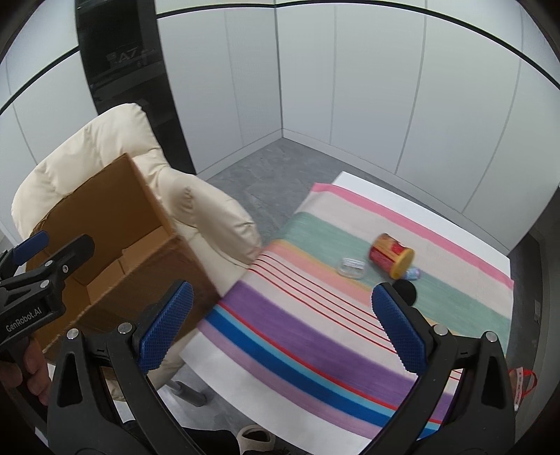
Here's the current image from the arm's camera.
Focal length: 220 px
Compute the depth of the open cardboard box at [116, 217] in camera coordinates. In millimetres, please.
371 mm

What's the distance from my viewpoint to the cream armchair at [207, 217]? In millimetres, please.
404 mm

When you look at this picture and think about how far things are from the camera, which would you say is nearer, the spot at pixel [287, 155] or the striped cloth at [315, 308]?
The striped cloth at [315, 308]

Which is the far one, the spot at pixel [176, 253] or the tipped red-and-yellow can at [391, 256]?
The tipped red-and-yellow can at [391, 256]

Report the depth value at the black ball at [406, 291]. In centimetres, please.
30.4 cm

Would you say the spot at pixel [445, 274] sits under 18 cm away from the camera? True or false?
False

